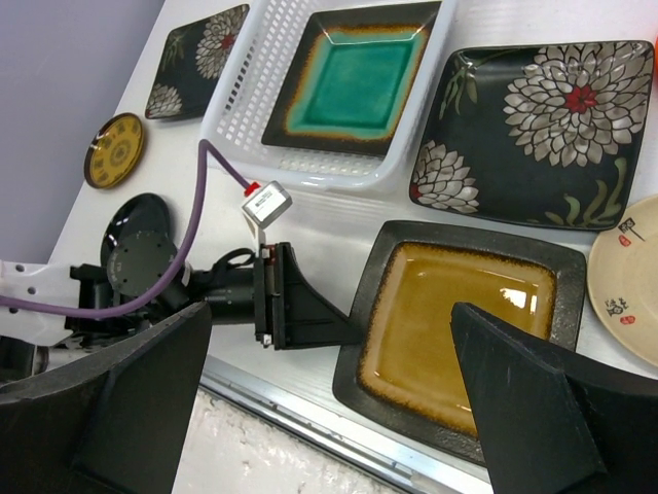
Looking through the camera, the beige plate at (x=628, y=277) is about 33.0 cm away.
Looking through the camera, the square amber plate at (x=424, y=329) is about 39.2 cm away.
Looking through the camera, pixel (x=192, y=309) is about 13.7 cm away.
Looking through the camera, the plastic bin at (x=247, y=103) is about 51.6 cm away.
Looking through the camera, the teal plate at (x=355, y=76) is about 50.9 cm away.
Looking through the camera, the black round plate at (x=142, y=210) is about 63.6 cm away.
